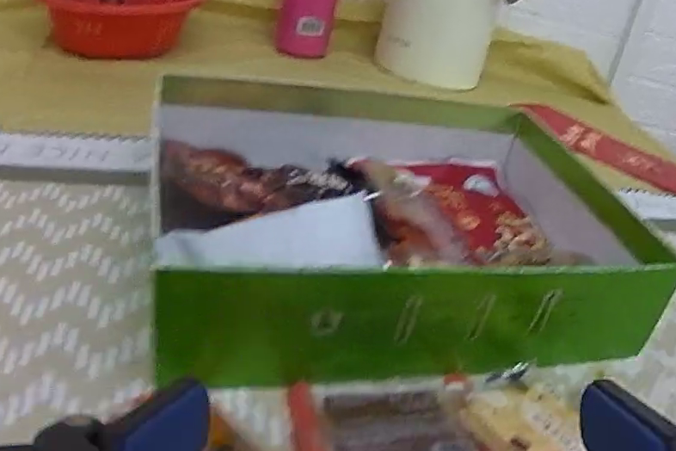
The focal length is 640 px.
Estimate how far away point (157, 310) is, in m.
0.237
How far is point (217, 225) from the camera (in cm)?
33.3
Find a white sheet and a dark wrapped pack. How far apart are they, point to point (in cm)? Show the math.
White sheet: pixel (293, 237), depth ≈ 30.1 cm
Dark wrapped pack: pixel (233, 181), depth ≈ 36.4 cm
Gap across the image ≈ 5.7 cm
Depth gap = 36.4 - 30.1 = 6.3 cm
Straight-line distance = sqrt(gap across the image^2 + depth gap^2) = sqrt(5.7^2 + 6.3^2) = 8.5 cm
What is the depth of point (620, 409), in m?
0.126
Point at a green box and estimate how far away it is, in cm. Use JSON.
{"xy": [414, 318], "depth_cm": 28.3}
